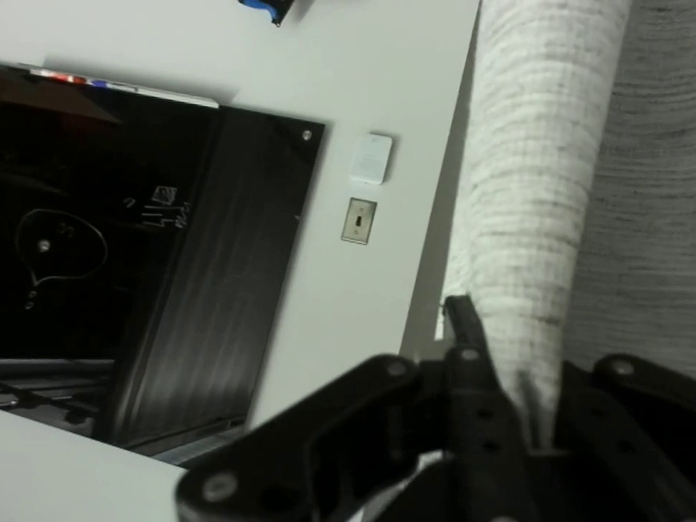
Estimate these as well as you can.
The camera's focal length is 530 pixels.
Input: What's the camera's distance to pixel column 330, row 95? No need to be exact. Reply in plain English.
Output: Around 1.5m.
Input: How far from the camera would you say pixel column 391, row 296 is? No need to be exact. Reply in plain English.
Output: Roughly 1.3m from the viewpoint.
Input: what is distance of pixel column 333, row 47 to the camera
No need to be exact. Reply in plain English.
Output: 1.5m.
